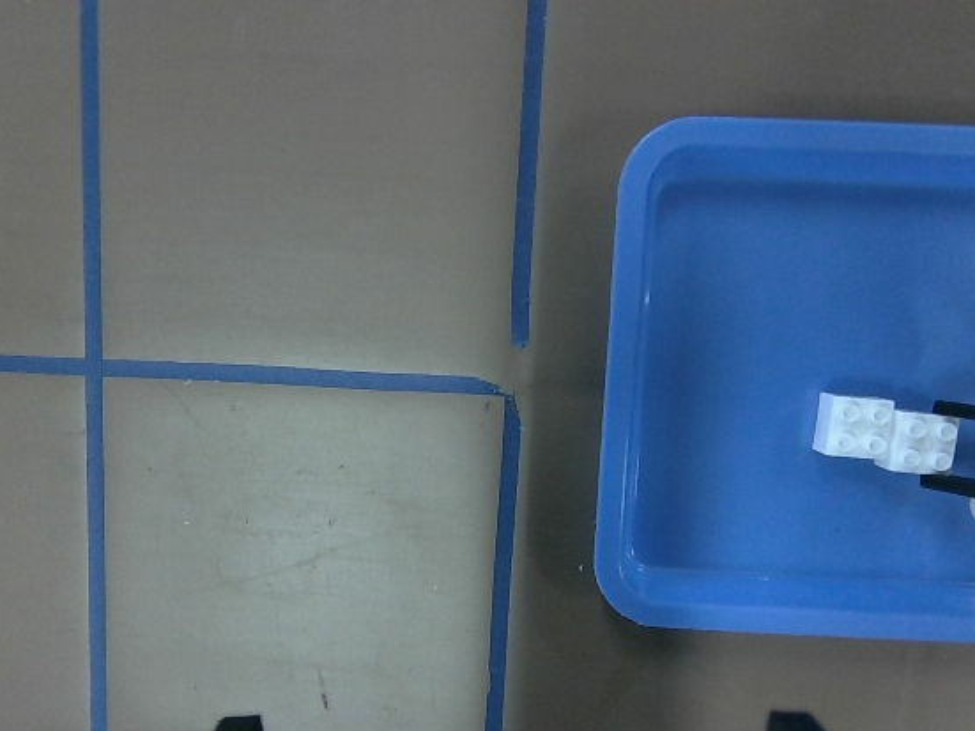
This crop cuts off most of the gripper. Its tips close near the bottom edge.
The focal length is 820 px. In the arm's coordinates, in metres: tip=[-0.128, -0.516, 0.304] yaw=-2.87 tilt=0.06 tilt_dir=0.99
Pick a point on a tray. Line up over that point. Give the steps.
Tray: at (648, 354)
Going straight down, the gripper lands at: (502, 449)
Error right in the picture: about 0.081 m
Error up in the picture: about 0.054 m
Picture right, in the arm's axes = (cos(yaw), sin(yaw)) = (cos(-2.87), sin(-2.87)) = (-0.963, -0.268)
Picture up, in the arm's axes = (-sin(yaw), cos(yaw)) = (0.268, -0.963)
Move = error right * picture right + error up * picture up = 0.081 * (-0.963, -0.268) + 0.054 * (0.268, -0.963) = (-0.064, -0.074) m
Target = tip + move = (-0.128, -0.516) + (-0.064, -0.074) = (-0.192, -0.590) m
Distance to move = sqrt((-0.064)^2 + (-0.074)^2) = 0.098 m
Lined up before the move (within 0.02 m)? 0.098 >= 0.02, so no
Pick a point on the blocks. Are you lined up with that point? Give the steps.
Blocks: at (883, 432)
Going straight down, the gripper lands at: (502, 449)
Error right in the picture: about 0.203 m
Error up in the picture: about 0.013 m
Picture right, in the arm's axes = (cos(yaw), sin(yaw)) = (cos(-2.87), sin(-2.87)) = (-0.963, -0.268)
Picture up, in the arm's axes = (-sin(yaw), cos(yaw)) = (0.268, -0.963)
Move = error right * picture right + error up * picture up = 0.203 * (-0.963, -0.268) + 0.013 * (0.268, -0.963) = (-0.192, -0.067) m
Target = tip + move = (-0.128, -0.516) + (-0.192, -0.067) = (-0.320, -0.583) m
Distance to move = sqrt((-0.192)^2 + (-0.067)^2) = 0.203 m
Lined up (within 0.02 m)? 0.203 >= 0.02, so no
